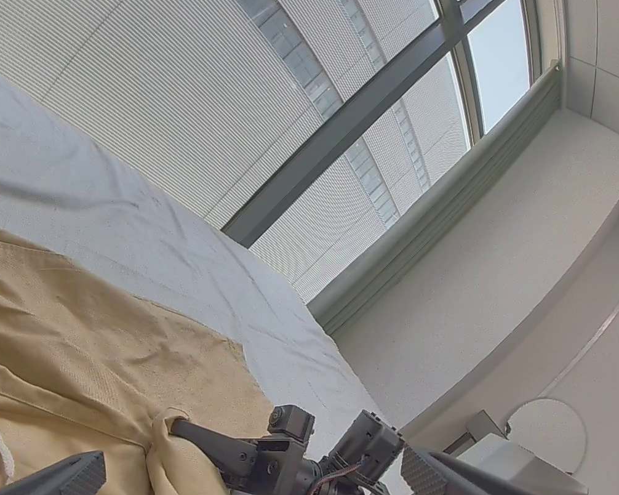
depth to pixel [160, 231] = 0.684 m
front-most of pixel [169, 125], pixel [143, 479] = pixel [143, 479]
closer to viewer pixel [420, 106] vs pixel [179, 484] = pixel [179, 484]
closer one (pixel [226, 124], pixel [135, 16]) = pixel [135, 16]
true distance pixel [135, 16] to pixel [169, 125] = 0.400 m
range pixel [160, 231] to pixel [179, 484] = 0.606 m
